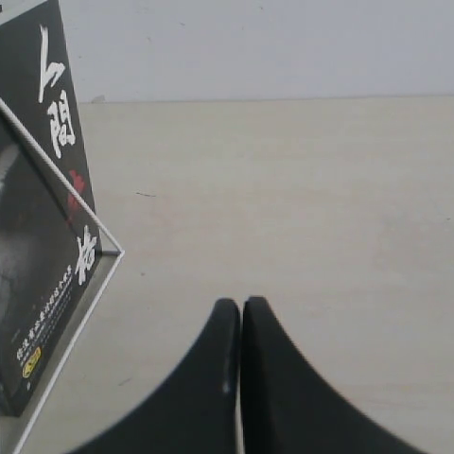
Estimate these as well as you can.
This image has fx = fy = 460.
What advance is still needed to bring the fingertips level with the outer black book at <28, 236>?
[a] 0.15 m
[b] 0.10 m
a
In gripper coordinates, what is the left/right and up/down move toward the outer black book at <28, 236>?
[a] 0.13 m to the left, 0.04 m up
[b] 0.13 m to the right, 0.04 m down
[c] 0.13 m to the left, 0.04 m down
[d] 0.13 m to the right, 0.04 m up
c
